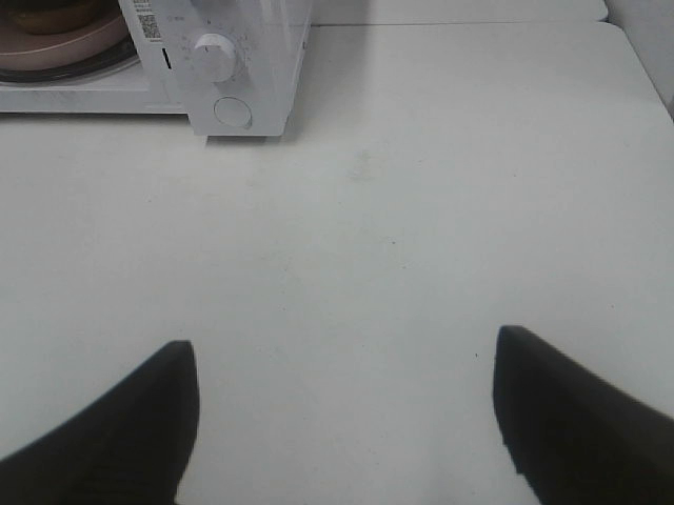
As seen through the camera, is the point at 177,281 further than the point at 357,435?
Yes

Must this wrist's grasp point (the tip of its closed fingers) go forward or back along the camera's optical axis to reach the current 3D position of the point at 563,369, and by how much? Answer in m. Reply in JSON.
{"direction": "back", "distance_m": 0.026}

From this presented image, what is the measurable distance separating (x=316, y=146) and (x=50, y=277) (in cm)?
27.1

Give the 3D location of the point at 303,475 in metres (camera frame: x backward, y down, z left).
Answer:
(-0.340, 0.155, 0.021)

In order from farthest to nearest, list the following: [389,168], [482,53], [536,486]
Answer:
[482,53] → [389,168] → [536,486]

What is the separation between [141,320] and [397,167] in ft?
0.885

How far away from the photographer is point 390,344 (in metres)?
0.394

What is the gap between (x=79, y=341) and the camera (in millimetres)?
409

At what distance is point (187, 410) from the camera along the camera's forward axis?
0.111 meters

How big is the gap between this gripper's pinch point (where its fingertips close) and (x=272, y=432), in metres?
0.263

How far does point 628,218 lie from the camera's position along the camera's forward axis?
1.517 feet

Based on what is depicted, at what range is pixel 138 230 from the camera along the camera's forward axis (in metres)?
0.478

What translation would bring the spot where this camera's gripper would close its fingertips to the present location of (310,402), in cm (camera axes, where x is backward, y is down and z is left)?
(-24.9, 8.8, 1.9)

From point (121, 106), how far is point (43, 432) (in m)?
0.302

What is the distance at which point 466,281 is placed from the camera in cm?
42.7

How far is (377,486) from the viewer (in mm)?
333

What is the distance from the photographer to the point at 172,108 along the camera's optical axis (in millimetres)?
513

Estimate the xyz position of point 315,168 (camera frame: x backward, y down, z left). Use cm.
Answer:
(-52.1, -6.4, 2.1)

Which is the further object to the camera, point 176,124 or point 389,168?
point 176,124

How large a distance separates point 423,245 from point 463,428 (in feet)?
0.512

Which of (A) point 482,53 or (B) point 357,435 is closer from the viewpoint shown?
(B) point 357,435

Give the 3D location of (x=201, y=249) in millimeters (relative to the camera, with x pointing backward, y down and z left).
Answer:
(-461, 15, 118)

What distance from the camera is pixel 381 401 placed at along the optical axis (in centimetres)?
36.7

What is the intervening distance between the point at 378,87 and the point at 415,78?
0.045m

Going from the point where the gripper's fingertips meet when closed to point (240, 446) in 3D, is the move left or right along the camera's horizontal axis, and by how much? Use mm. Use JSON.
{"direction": "left", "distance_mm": 65}

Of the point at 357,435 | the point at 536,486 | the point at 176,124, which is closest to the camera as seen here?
the point at 536,486

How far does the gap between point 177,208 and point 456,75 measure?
0.348 metres
